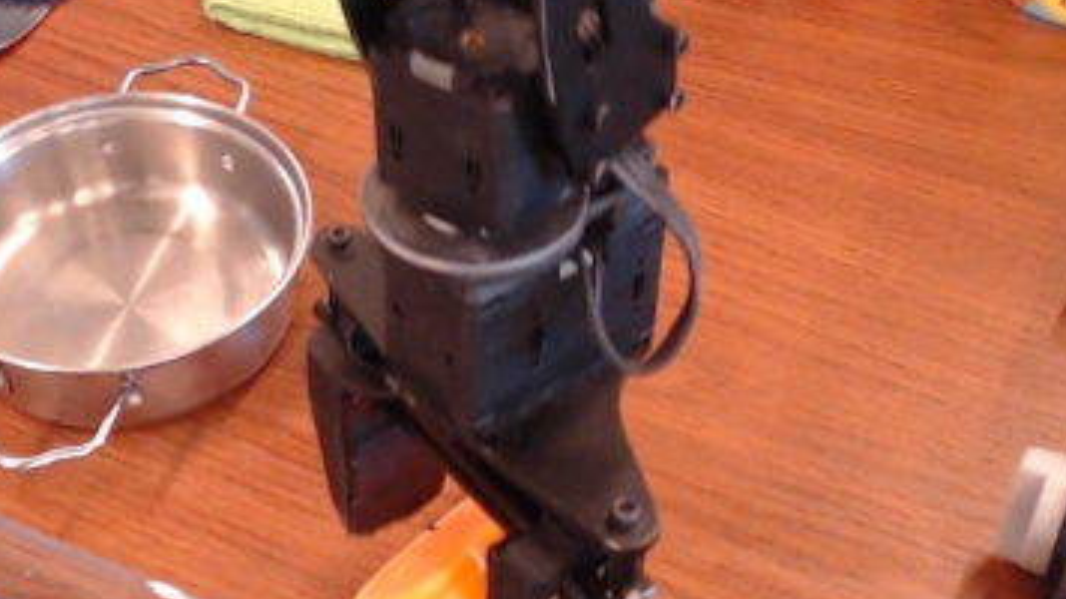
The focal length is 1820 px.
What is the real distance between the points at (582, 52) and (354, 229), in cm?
11.0
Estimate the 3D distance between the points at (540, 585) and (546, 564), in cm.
0.4
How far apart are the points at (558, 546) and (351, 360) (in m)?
0.07
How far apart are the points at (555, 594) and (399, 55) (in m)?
0.11
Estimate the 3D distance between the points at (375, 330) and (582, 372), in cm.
4.2
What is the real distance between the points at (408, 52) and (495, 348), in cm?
6.0
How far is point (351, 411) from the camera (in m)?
0.38
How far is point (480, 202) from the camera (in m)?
0.30
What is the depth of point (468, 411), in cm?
33.0
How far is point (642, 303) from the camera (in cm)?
34.2
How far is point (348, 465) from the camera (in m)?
0.39
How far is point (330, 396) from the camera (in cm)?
37.4
